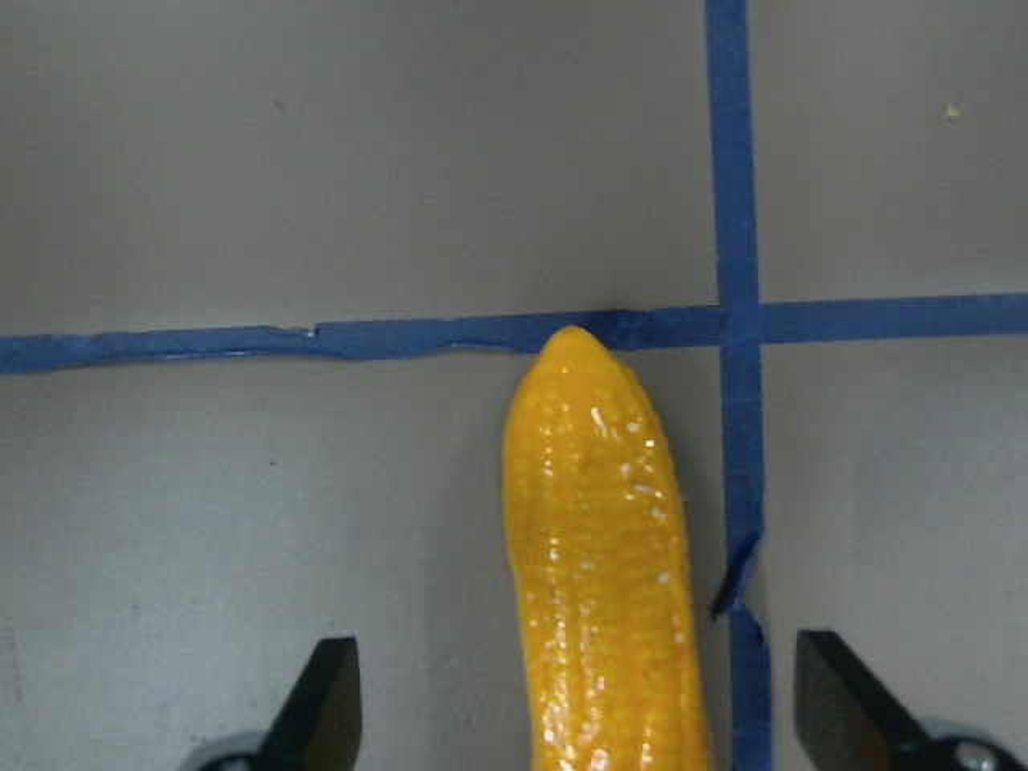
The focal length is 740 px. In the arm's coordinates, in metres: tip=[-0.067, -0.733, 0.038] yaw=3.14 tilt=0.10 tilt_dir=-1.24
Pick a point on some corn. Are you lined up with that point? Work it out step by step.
Corn: at (595, 513)
Where the gripper would land: (573, 659)
Error right in the picture ≈ 0.005 m
Error up in the picture ≈ 0.033 m
Picture right, in the arm's axes = (cos(yaw), sin(yaw)) = (cos(3.14), sin(3.14)) = (-1.000, 0.002)
Picture up, in the arm's axes = (-sin(yaw), cos(yaw)) = (-0.002, -1.000)
Move = error right * picture right + error up * picture up = 0.005 * (-1.000, 0.002) + 0.033 * (-0.002, -1.000) = (-0.005, -0.033) m
Target = tip + move = (-0.067, -0.733) + (-0.005, -0.033) = (-0.072, -0.766) m
Length of the move = sqrt((-0.005)^2 + (-0.033)^2) = 0.033 m
Lined up (within 0.02 m)? 0.033 >= 0.02, so no
